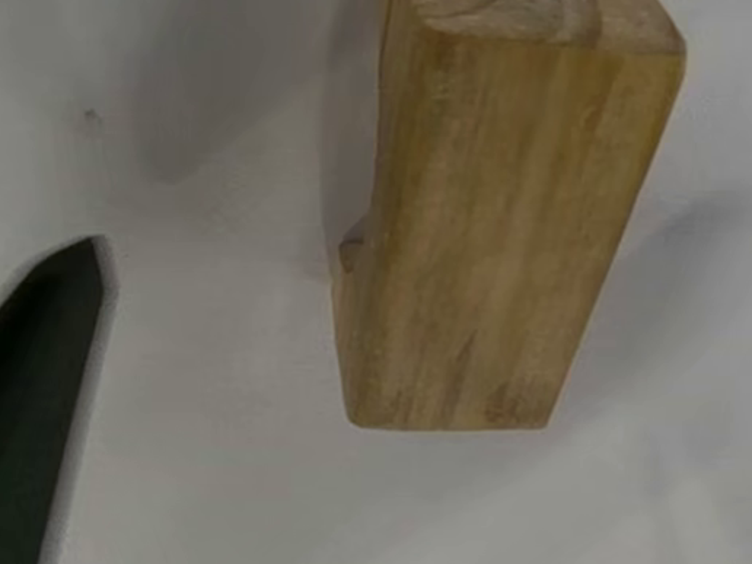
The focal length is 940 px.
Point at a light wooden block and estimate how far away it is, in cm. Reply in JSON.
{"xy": [531, 41], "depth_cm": 9.3}
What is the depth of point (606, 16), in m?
0.100
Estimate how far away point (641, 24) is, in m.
0.100
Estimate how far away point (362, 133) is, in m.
0.133
